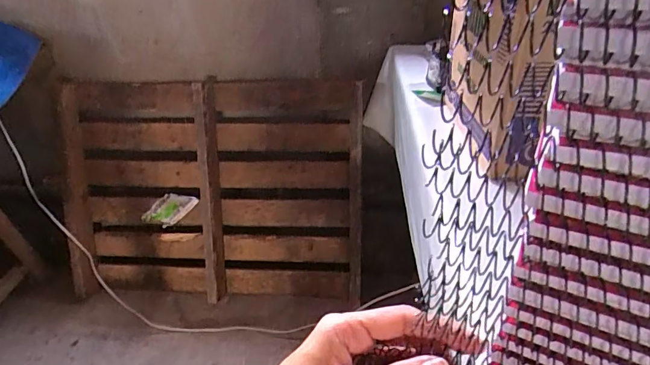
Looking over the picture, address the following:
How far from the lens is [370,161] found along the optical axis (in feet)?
4.743

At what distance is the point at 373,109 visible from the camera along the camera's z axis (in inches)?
50.53

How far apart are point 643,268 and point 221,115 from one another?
4.325ft

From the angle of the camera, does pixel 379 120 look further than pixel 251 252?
No

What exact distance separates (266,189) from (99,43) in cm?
69.4

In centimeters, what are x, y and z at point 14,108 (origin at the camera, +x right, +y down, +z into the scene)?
(-98.7, -23.4, 138.3)

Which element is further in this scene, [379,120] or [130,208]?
[130,208]

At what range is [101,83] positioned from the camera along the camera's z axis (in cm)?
134.9

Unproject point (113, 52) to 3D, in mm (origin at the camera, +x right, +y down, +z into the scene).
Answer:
(-664, -410, 1370)

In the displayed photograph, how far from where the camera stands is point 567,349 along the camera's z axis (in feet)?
0.601

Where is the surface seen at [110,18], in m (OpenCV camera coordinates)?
(-0.653, -0.499, 1.323)

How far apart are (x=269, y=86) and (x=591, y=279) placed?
123.8 centimetres

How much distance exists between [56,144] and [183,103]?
45.3 cm

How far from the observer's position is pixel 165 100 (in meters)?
1.377

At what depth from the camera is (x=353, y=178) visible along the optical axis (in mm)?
1353

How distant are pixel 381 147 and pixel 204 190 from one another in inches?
23.63

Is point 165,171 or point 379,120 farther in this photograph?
point 165,171

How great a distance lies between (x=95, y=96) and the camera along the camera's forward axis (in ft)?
4.434

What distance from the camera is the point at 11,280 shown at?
4.490ft

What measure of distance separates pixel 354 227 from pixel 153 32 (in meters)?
0.876

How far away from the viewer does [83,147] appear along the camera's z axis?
1431mm
